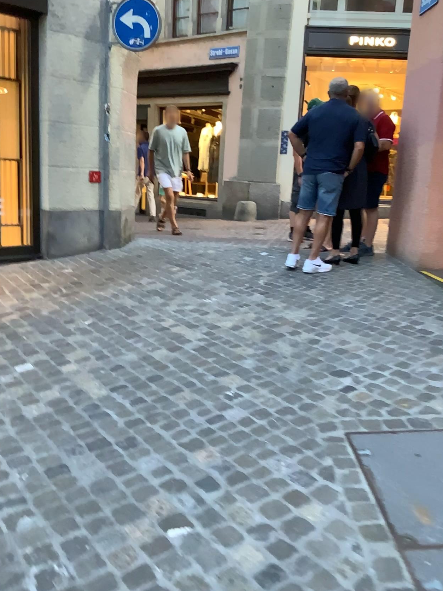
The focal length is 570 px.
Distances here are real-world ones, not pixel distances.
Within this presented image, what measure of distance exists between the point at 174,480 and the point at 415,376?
1.45 m

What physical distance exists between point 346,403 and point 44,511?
1408 millimetres

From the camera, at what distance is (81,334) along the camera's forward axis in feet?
12.7

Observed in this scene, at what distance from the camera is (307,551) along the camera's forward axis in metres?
1.73

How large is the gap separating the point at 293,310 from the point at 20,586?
2805 millimetres

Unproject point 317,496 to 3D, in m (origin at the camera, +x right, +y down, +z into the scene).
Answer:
(0.34, 0.70, 2.00)

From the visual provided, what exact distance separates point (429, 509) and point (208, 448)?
87cm

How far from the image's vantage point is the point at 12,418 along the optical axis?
2705mm

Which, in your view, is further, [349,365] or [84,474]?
[349,365]

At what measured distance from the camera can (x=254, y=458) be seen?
2.25 metres

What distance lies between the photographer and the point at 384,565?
1.67 meters

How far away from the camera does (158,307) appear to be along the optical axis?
14.4ft

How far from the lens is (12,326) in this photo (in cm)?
414

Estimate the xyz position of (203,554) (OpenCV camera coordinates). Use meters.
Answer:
(-0.05, 0.78, 1.74)

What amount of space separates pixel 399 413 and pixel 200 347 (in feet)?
4.42

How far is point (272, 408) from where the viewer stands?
8.76 ft

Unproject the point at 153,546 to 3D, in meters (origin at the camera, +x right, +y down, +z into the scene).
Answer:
(-0.21, 0.78, 1.78)

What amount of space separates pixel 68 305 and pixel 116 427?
87.3 inches

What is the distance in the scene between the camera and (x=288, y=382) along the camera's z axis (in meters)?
2.95
